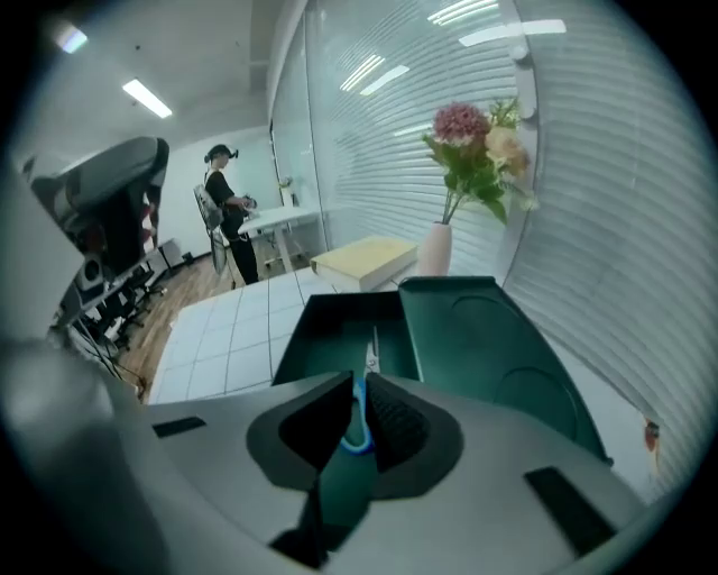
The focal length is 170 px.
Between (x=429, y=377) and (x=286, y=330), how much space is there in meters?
0.22

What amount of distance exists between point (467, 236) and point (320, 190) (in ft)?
3.27

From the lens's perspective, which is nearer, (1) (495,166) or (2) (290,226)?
(1) (495,166)

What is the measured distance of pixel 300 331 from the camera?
0.624 ft

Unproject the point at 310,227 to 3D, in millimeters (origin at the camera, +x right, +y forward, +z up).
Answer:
(-485, 1510, 566)

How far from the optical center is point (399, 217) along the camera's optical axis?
501 millimetres

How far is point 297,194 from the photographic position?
163.3 centimetres

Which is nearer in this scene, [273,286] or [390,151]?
[273,286]

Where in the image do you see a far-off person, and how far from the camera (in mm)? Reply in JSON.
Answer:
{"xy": [226, 208], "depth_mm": 1154}

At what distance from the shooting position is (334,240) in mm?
1080

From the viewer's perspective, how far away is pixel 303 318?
0.20m

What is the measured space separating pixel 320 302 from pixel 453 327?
169 millimetres

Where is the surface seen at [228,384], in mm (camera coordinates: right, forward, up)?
(-174, 169, -127)

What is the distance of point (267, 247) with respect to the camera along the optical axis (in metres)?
2.35

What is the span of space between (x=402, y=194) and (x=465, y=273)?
28.6 cm

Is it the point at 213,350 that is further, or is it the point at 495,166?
the point at 213,350

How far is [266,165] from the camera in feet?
9.13

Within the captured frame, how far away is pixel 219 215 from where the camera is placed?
44.91 inches
